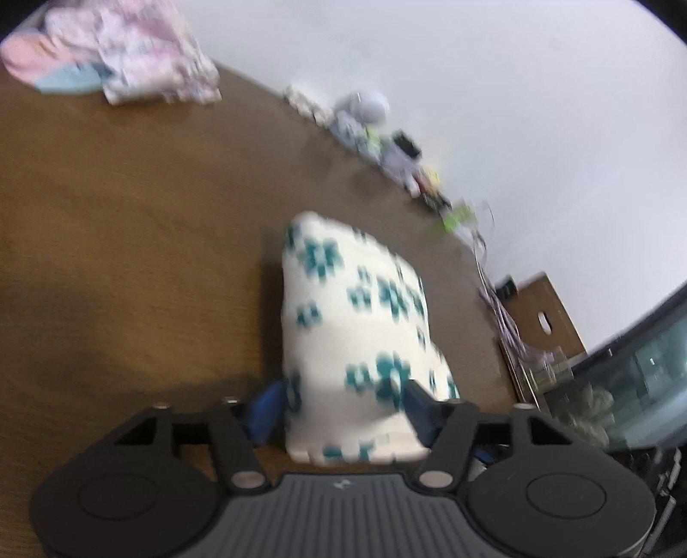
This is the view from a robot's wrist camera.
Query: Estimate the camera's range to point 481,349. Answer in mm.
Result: Around 510 mm.
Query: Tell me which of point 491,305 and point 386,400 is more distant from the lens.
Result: Point 491,305.
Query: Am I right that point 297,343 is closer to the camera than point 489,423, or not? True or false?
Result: False.
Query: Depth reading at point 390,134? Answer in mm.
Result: Around 687 mm.
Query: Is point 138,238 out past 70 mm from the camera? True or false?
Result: True.
